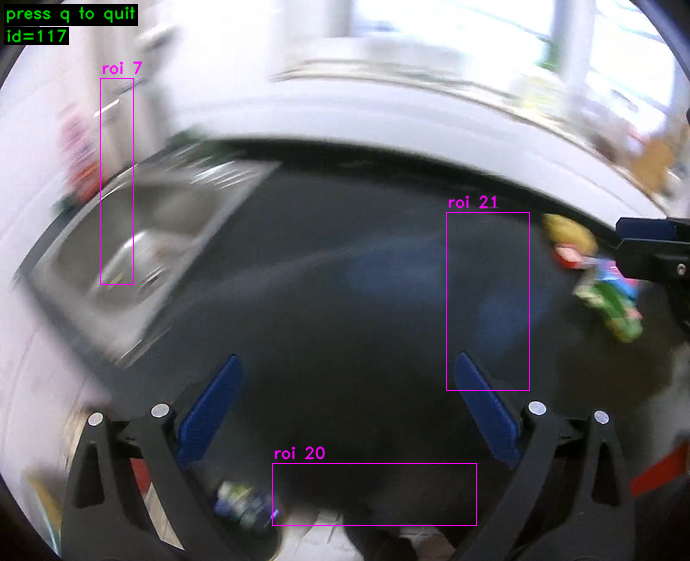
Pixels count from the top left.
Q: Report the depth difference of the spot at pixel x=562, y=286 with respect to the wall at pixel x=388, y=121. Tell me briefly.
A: Estimated -9.6 centimeters.
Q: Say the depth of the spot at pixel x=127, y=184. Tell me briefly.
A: 46.5 centimeters.
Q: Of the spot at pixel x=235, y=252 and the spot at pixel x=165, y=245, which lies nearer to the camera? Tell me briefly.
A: The closer one is the spot at pixel x=235, y=252.
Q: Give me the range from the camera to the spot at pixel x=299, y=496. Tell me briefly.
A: 15.7 centimeters or so.
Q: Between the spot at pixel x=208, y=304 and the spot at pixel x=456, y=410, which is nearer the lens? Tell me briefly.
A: The spot at pixel x=456, y=410 is nearer the lens.
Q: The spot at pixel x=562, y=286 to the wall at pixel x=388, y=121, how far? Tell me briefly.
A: It's about 39.9 centimeters.
